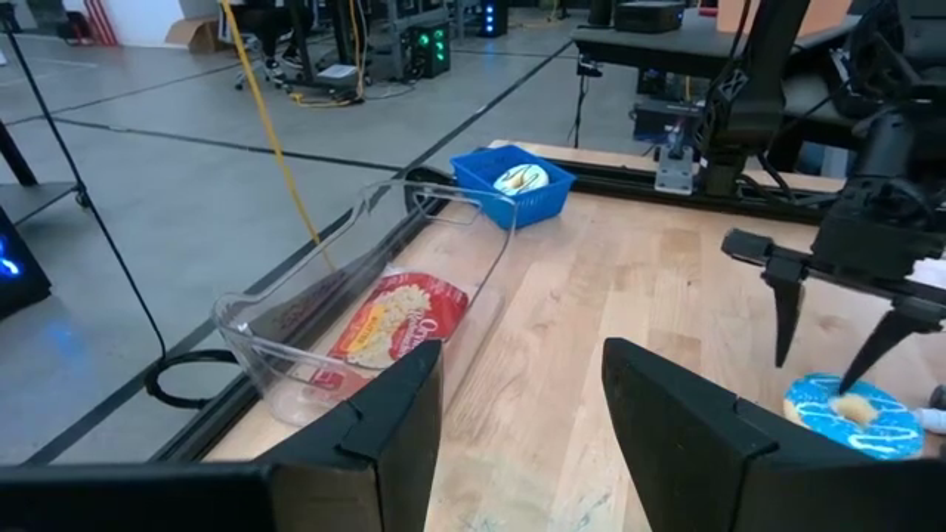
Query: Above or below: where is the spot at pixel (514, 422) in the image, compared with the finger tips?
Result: Below.
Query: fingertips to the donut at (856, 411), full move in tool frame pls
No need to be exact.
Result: 0.27 metres to the right, then 0.16 metres down, then 0.19 metres forward.
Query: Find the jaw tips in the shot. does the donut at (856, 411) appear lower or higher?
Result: Lower.
